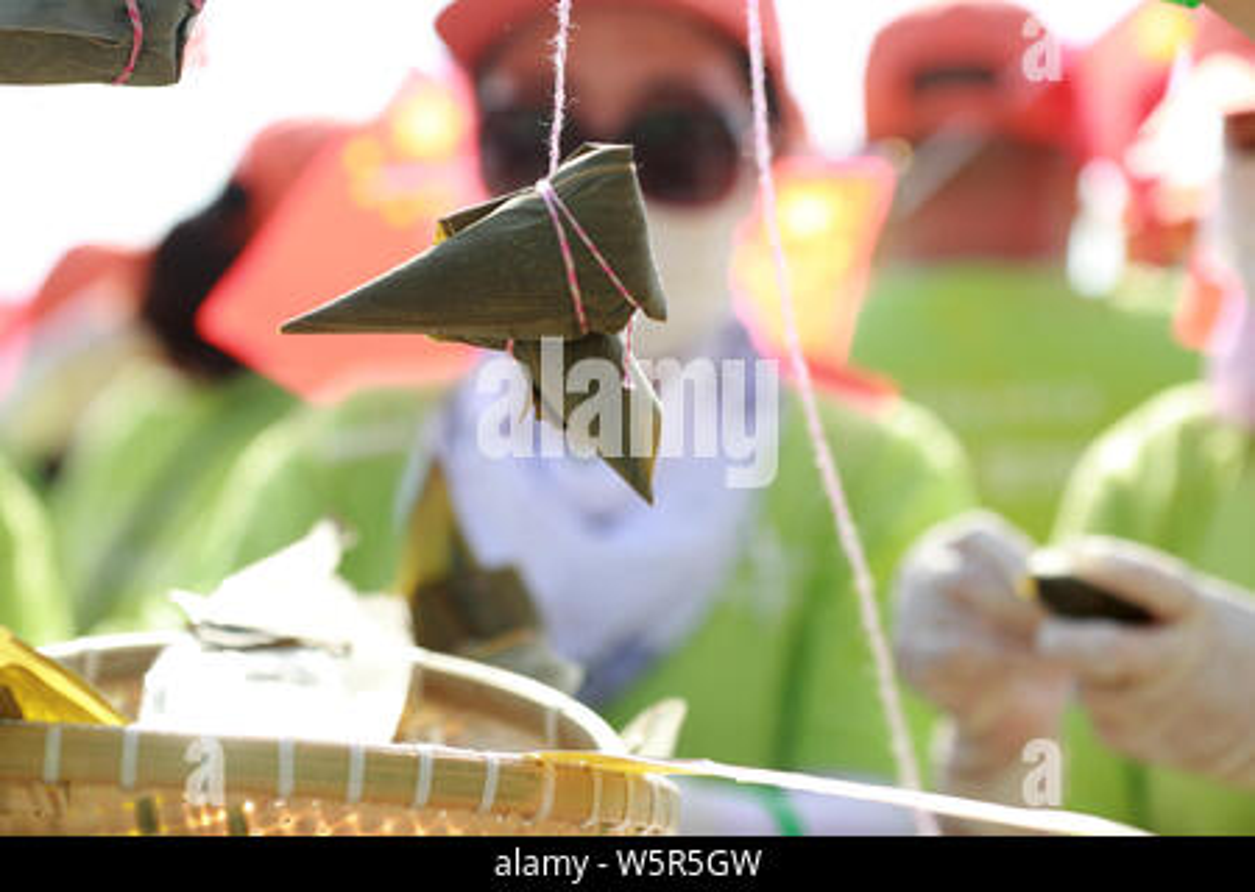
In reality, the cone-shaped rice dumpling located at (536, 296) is 8.1 centimetres wide.
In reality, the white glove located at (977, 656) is 8.3 centimetres wide.
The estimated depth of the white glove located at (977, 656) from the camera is 138.7 centimetres.
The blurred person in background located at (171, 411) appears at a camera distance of 201.4 centimetres.
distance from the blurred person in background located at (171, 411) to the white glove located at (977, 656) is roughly 83.0 centimetres
